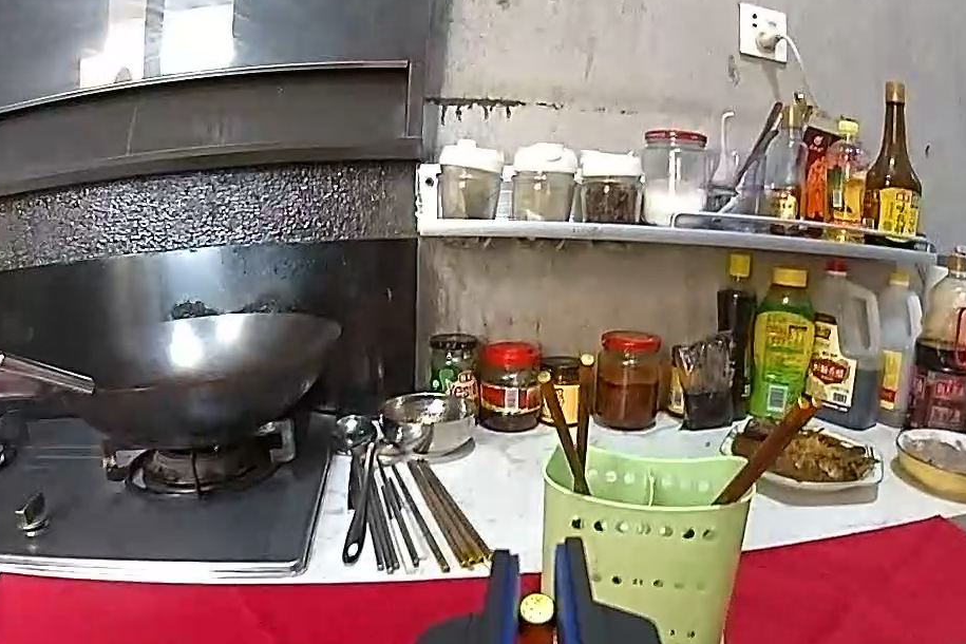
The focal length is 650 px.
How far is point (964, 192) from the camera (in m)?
1.01
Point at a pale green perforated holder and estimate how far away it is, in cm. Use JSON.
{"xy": [651, 545], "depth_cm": 41.6}
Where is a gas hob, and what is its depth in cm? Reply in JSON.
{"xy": [87, 492], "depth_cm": 61.6}
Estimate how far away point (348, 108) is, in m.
0.77
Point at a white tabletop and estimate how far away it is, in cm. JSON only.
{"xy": [509, 492], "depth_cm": 72.4}
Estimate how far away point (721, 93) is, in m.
0.88
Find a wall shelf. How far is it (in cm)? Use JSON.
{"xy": [636, 233], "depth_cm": 78.6}
